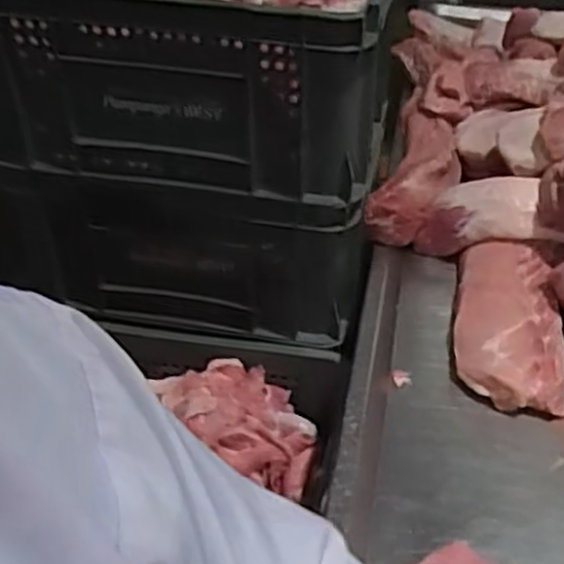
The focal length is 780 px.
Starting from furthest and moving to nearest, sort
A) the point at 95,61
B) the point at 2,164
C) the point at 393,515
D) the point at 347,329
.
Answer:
1. the point at 347,329
2. the point at 2,164
3. the point at 95,61
4. the point at 393,515

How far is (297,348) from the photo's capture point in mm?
1113

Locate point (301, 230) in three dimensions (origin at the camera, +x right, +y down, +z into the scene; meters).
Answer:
(0.026, -0.066, 0.997)

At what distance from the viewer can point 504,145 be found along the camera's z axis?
3.714ft

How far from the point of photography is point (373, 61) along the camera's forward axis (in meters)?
0.858

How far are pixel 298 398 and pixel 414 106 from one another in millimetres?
583

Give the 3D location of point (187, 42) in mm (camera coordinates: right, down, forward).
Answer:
(-103, -264, 871)

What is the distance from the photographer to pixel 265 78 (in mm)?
879

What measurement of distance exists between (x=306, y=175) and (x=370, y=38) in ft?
0.617

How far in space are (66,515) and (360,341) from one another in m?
0.760

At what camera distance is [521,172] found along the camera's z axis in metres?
1.122

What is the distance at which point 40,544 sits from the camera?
271 mm

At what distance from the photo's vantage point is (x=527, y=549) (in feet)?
2.559

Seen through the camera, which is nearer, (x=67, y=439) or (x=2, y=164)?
(x=67, y=439)

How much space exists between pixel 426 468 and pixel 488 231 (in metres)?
0.389

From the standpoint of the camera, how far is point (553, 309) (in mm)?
998

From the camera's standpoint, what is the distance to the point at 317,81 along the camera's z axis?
874 mm

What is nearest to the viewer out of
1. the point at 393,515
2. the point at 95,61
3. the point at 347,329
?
the point at 393,515

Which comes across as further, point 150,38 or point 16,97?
point 16,97

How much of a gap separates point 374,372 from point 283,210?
9.23 inches

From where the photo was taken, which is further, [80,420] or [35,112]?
[35,112]

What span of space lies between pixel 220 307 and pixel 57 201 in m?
0.258

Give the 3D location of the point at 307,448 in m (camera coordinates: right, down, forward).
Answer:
(0.036, 0.228, 1.068)
